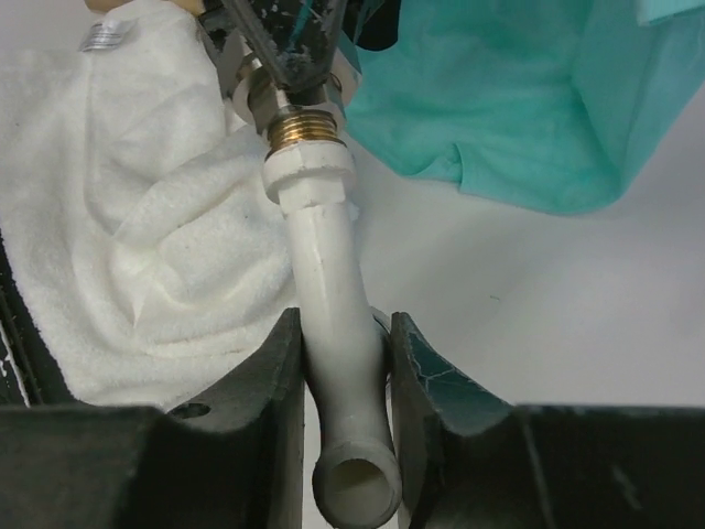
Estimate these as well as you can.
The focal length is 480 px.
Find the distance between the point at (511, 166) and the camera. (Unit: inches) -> 17.2
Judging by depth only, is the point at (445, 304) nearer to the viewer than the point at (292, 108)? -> No.
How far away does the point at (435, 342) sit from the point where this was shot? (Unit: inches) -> 15.0
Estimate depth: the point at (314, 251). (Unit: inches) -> 4.8
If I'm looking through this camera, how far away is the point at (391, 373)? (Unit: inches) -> 4.8
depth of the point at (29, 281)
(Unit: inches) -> 14.0
